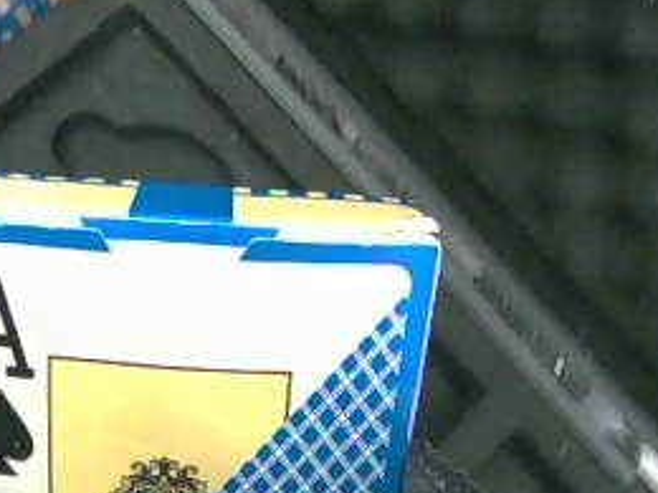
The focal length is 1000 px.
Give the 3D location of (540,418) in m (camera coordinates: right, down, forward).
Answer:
(0.055, 0.046, 0.266)

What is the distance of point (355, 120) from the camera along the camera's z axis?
27.2 cm

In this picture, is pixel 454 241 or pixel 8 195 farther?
pixel 454 241

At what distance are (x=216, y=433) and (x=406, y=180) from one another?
0.504 feet

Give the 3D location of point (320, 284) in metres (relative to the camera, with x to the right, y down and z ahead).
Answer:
(-0.001, 0.005, 0.124)

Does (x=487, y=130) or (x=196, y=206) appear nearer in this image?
(x=196, y=206)

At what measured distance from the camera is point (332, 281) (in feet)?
0.409

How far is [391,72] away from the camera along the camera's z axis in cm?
27.8

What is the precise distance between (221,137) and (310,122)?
0.085 feet

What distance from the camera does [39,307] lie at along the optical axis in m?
0.121

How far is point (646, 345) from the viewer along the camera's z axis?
0.278 m

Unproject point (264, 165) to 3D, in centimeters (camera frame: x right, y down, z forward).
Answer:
(-1.8, -2.2, 27.8)

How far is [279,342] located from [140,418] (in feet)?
0.068

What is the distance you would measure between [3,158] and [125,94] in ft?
0.125

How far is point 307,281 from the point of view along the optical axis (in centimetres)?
12.4

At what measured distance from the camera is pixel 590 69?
261 mm

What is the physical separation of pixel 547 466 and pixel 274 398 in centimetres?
15.8

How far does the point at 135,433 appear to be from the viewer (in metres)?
0.127

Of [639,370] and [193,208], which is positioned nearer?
[193,208]

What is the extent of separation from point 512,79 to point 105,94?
0.110 m

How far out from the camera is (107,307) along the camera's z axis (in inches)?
4.79
